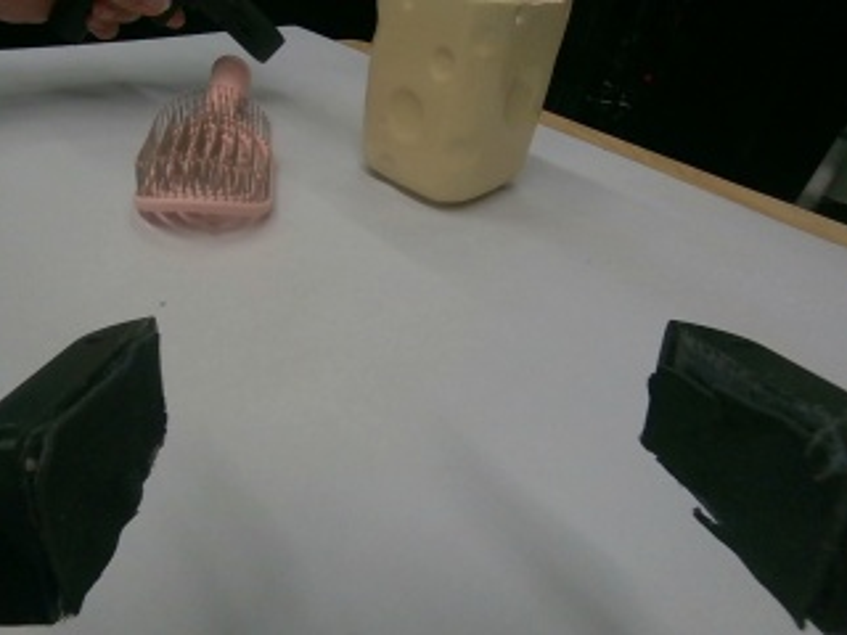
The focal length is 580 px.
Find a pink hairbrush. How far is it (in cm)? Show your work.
Location: (205, 160)
Edge pixels: (144, 142), (268, 142)
Apparent size = 268 − 144 = 124 px
Real size ≈ 6.9 cm
Depth = focal length × real size / apparent size = 580 × 6.9 / 124 = 32.3 cm
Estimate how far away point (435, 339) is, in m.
0.24
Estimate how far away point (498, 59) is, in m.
0.28
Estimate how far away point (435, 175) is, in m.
0.32
